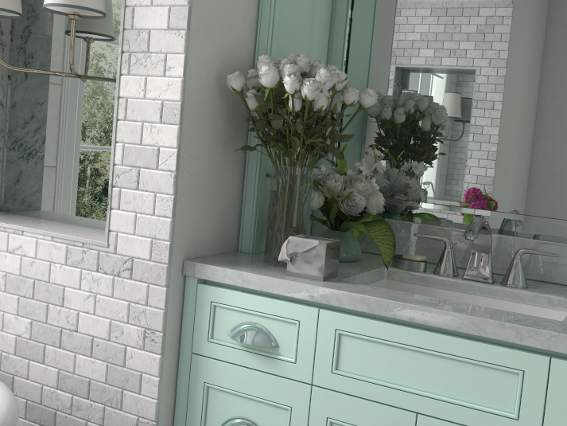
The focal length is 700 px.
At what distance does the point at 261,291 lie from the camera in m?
2.04

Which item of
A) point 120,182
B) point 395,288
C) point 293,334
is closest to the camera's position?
point 293,334

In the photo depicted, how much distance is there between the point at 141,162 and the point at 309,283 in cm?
62

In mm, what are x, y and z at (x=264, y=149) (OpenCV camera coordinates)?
(-62, -209, 2312)

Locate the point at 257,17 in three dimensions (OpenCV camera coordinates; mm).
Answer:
(-85, -636, 2289)

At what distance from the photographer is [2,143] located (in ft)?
8.57

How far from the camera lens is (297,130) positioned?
6.71 ft

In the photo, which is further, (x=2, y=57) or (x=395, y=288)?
(x=2, y=57)

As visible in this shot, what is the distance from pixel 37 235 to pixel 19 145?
460mm

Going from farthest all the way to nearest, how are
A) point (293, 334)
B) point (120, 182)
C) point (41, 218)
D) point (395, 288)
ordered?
1. point (41, 218)
2. point (395, 288)
3. point (120, 182)
4. point (293, 334)

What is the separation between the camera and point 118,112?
6.94 ft

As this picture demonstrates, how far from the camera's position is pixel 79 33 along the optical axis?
2.42 m

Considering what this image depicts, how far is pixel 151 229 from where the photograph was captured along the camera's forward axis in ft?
6.79

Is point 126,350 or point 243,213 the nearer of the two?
point 126,350

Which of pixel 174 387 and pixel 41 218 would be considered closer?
pixel 174 387

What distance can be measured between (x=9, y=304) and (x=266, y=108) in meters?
1.10

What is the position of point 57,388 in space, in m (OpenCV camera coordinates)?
(-0.72, 0.56, 2.29)

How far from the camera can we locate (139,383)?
6.94 ft

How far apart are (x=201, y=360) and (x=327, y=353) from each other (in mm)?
415

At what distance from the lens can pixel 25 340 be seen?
2346mm

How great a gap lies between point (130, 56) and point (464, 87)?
3.66 ft

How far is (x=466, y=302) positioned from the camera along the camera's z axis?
2191 mm

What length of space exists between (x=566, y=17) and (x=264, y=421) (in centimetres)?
157
